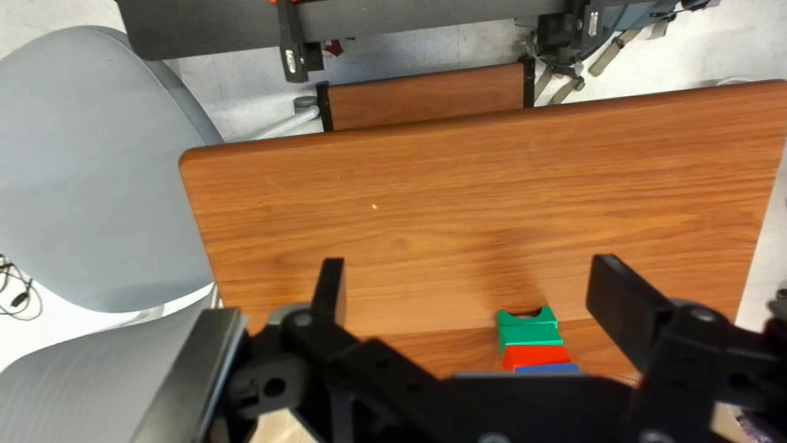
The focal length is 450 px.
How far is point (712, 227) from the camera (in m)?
0.48
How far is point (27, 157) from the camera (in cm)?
75.5
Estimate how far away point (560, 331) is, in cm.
55.1
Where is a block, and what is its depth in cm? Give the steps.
Pixel: (523, 355)
Edges: (503, 359), (570, 359)
Apparent span = 570 − 503 = 67 px
Physical span ≈ 6.6 cm
Depth = focal length × physical span ÷ apparent span = 450 × 6.6 ÷ 67 = 44.3 cm
